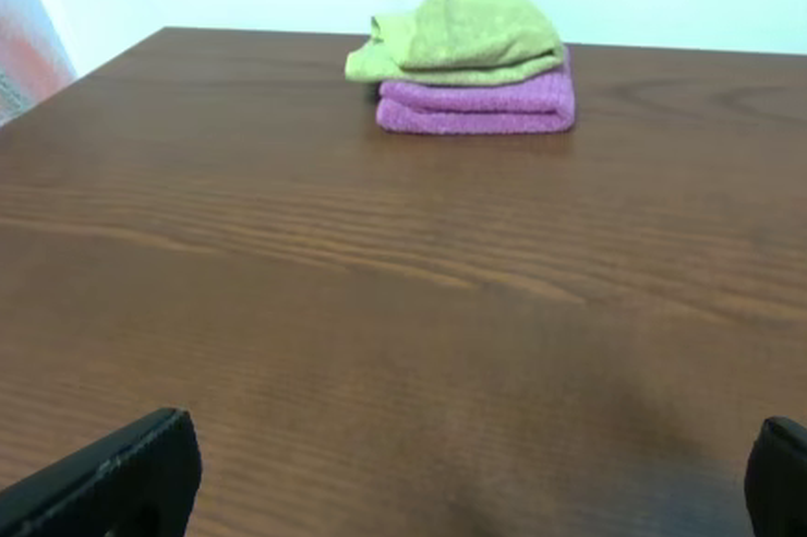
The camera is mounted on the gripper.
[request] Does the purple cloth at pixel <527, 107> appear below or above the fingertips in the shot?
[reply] above
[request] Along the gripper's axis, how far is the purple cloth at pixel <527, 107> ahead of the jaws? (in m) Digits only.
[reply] 0.366
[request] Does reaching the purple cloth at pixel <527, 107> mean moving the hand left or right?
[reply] right
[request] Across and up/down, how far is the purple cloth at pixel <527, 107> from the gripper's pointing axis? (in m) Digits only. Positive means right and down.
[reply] [0.044, 0.040]
